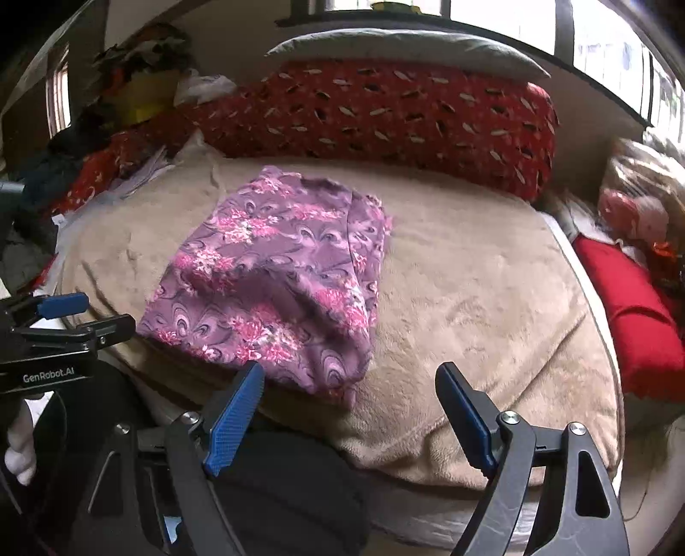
(1) How far does the spot at pixel (427, 75) lie from the point of view of this shot (m)?
Solution: Around 0.428 m.
(2) Looking at this photo, what's the depth of the spot at pixel (356, 104) (m)?
Solution: Around 0.528 m.
(3) farther from camera: the spot at pixel (532, 280) or the spot at pixel (402, 102)?
Solution: The spot at pixel (402, 102).
(4) Please estimate how far the spot at pixel (427, 75) lies from the spot at pixel (402, 102). Report lengths in m.
Solution: Around 0.097 m.
(5) From this vantage point, how far off is the spot at pixel (438, 295) (m)?
Solution: Around 0.268 m.
(6) So how far away from us is the spot at pixel (312, 117) in this picture (m)?
Solution: Around 0.575 m.
(7) quick q: the spot at pixel (395, 271) under 0.62 m from the cam?
Solution: Yes.
(8) How far from the spot at pixel (438, 295) is the spot at pixel (312, 117) (m)?
Solution: Around 0.583 m.
